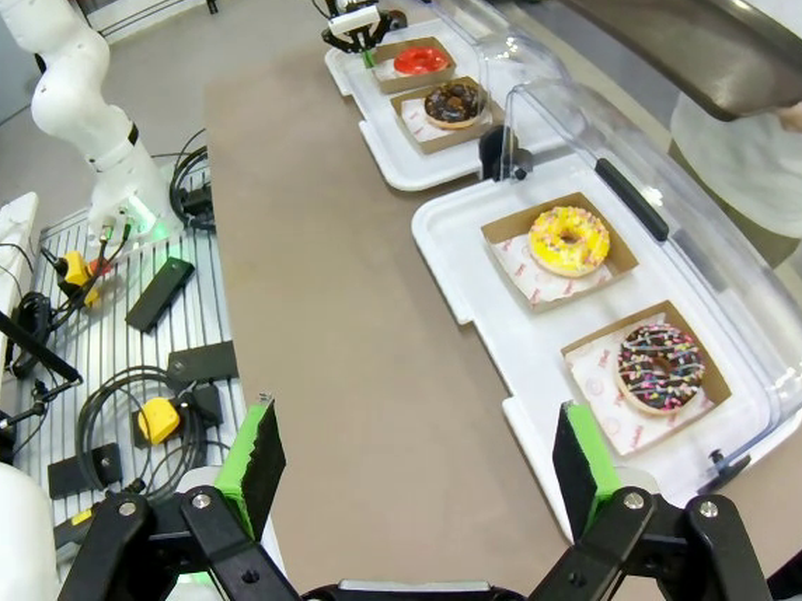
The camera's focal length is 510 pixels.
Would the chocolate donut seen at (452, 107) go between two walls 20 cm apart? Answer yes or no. Yes.
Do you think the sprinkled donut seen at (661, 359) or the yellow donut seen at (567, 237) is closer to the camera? The sprinkled donut.
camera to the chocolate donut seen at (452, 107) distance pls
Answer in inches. Approx. 29.6 in.
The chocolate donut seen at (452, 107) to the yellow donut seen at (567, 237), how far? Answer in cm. Approx. 30.2 cm.
